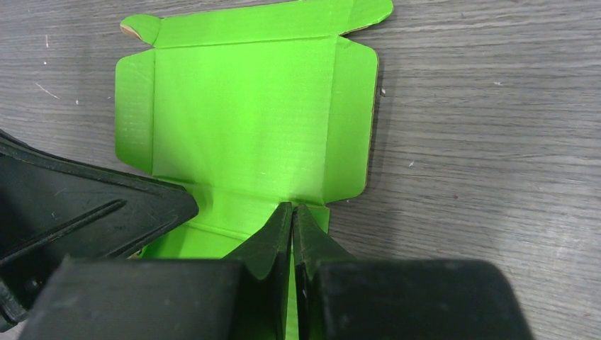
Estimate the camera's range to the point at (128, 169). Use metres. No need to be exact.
Its depth is about 0.20 m.
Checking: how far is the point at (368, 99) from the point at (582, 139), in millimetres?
Best guess: 73 mm.
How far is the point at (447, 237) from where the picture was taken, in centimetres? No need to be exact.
I'd say 12 cm.
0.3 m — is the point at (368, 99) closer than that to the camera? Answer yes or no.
yes
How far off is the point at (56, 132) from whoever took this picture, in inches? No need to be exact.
8 in, roughly.
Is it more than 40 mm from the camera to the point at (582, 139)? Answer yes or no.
yes
